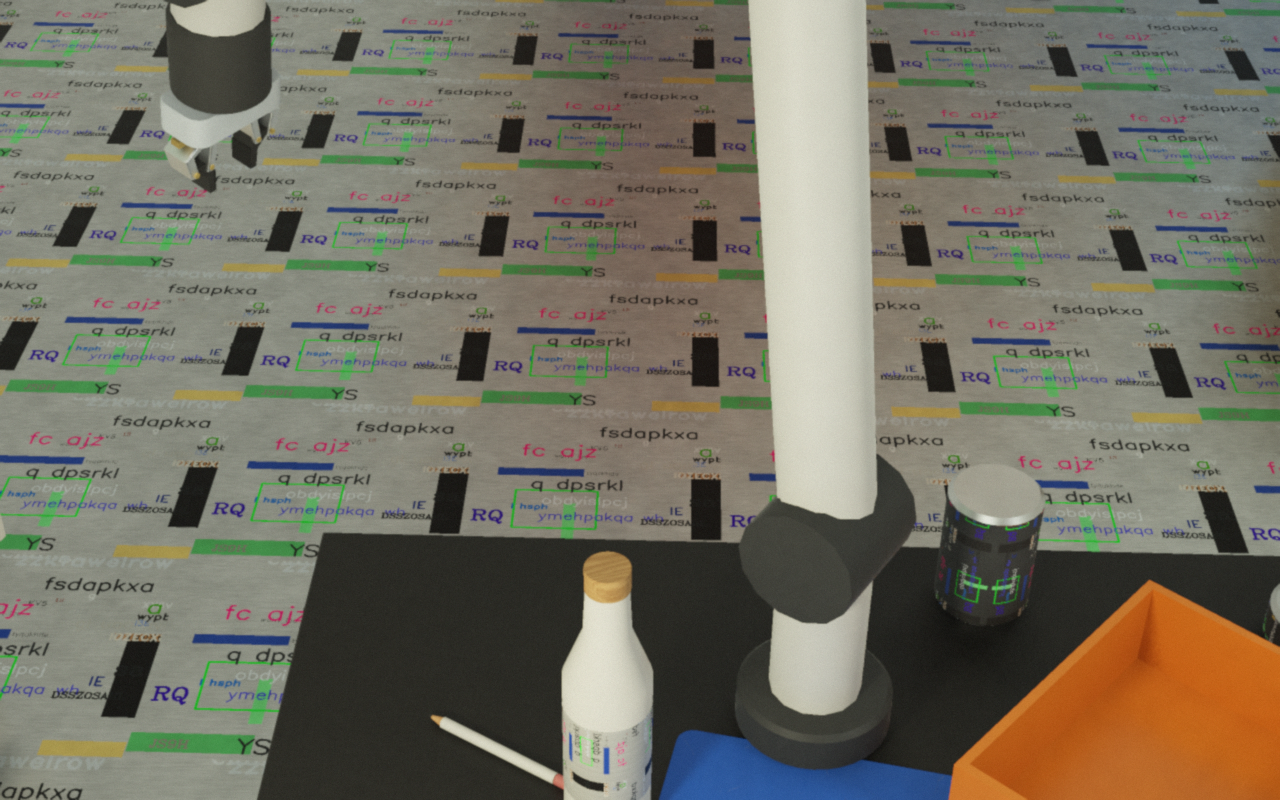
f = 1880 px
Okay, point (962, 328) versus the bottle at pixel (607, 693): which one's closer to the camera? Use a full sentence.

Between point (962, 328) and the bottle at pixel (607, 693), the one closer to the camera is the bottle at pixel (607, 693).

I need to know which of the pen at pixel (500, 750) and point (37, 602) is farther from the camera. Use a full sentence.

Depth comparison of the pen at pixel (500, 750) and point (37, 602): the farther is point (37, 602).

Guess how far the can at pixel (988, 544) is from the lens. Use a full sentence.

The can at pixel (988, 544) appears at a camera distance of 1.43 metres.

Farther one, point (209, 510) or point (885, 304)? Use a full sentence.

Ranking point (209, 510) and point (885, 304) by depth, the farther comes out as point (885, 304).

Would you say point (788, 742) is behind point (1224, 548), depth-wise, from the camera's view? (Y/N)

N.

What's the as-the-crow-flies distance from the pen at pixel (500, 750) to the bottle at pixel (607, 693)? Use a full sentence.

Taking depth into account, the pen at pixel (500, 750) and the bottle at pixel (607, 693) are 0.18 metres apart.

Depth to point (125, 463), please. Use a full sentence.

From the lens, point (125, 463) is about 2.60 metres away.

